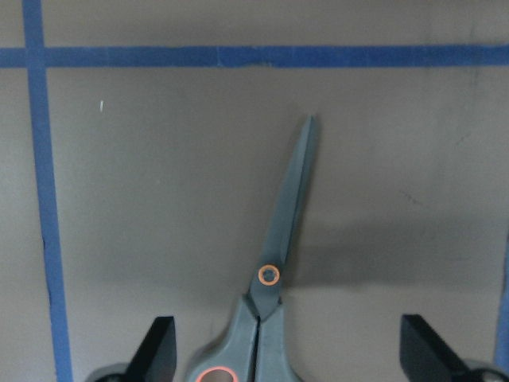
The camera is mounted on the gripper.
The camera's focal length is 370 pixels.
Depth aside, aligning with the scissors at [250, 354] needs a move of two centimetres to the left and three centimetres down.
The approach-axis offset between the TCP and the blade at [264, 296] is three centimetres.
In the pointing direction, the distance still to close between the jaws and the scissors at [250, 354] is three centimetres.
